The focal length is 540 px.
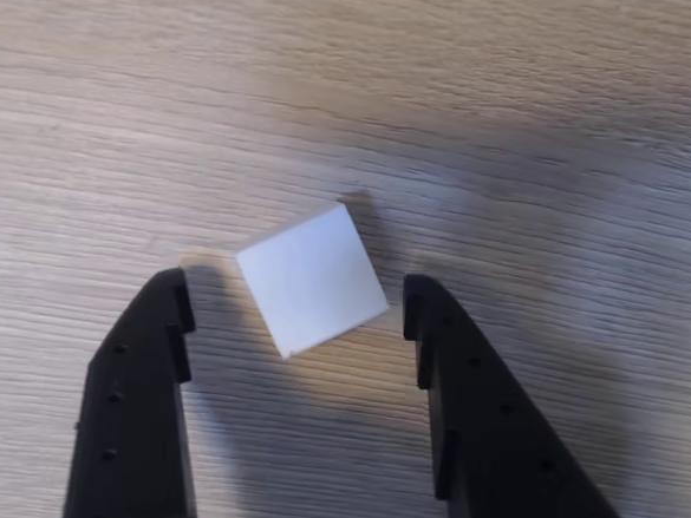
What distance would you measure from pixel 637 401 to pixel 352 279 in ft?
0.322

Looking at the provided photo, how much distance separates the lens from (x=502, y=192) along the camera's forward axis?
0.133 m

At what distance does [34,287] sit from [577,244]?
0.141m

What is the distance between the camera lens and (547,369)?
0.137 metres

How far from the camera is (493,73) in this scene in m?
0.130

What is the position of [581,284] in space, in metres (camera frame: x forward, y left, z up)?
(0.135, -0.064, -0.007)

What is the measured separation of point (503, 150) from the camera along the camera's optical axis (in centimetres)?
13.2

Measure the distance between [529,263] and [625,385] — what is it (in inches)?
1.98

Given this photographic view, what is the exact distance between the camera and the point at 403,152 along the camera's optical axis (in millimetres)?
131

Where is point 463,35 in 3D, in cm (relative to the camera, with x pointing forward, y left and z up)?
(12.7, -3.1, 5.7)

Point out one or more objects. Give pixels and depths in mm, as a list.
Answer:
- white block (311, 279): 114 mm

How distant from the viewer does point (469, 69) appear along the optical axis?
0.129 m

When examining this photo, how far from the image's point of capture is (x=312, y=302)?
114mm

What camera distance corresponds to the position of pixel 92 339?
0.121 metres

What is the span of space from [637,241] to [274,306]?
101 millimetres
